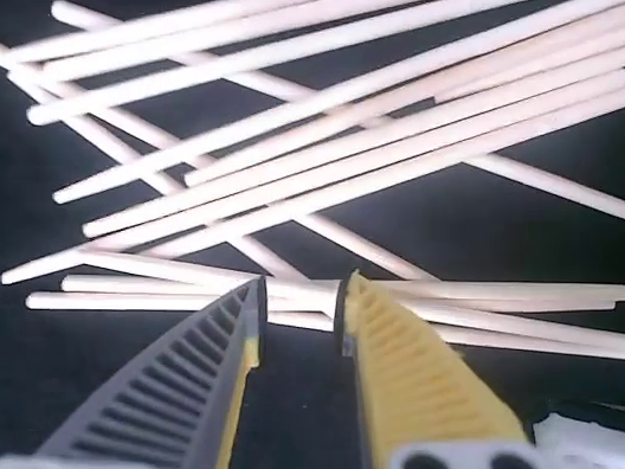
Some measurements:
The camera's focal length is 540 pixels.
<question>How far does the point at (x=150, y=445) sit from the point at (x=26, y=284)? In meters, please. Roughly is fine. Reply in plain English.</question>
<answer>Approximately 0.14 meters.</answer>
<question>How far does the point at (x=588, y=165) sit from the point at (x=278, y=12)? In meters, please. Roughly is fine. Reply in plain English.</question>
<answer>Approximately 0.11 meters.</answer>
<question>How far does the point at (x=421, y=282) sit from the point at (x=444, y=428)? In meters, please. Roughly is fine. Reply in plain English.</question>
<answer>Approximately 0.10 meters.</answer>
